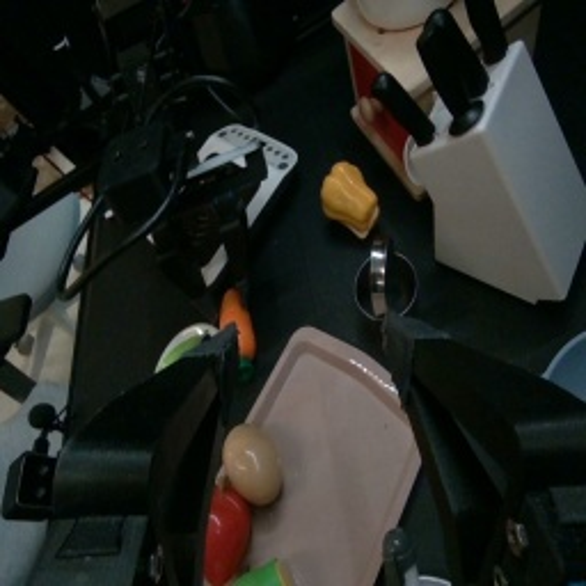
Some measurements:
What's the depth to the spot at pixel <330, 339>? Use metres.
About 0.352 m from the camera.
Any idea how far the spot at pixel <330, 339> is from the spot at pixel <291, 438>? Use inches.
I'd say 3.1 in.
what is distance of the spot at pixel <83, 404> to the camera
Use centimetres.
The depth is 45.1 cm.
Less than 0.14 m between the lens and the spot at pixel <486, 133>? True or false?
False.
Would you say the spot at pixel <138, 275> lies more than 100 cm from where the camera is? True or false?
False.
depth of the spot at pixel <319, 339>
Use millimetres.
Depth: 356 mm.
